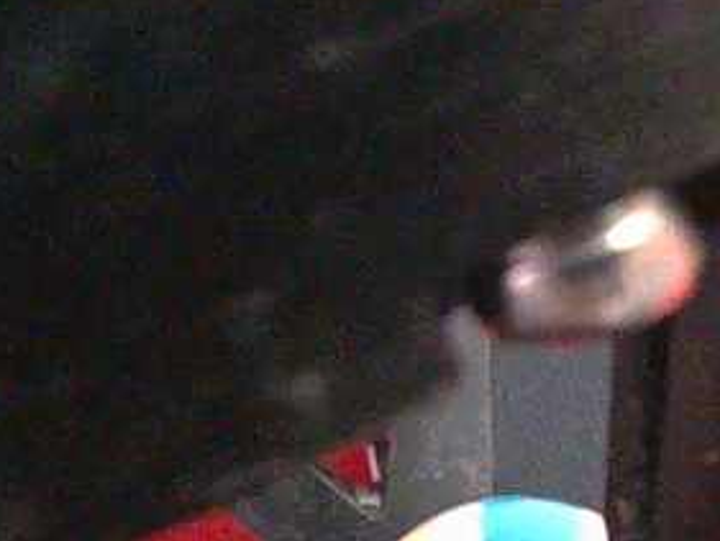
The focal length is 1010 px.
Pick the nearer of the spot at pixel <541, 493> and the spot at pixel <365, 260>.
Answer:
The spot at pixel <365, 260> is closer.
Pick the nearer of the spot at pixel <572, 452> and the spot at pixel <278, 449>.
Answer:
The spot at pixel <278, 449> is closer.
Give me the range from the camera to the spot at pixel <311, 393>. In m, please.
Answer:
About 0.034m.
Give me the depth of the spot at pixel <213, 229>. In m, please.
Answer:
Approximately 0.030m.
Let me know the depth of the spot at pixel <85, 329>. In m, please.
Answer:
Somewhere near 0.031m.
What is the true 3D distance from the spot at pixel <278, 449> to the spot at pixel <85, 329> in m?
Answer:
Best guess: 0.008m.
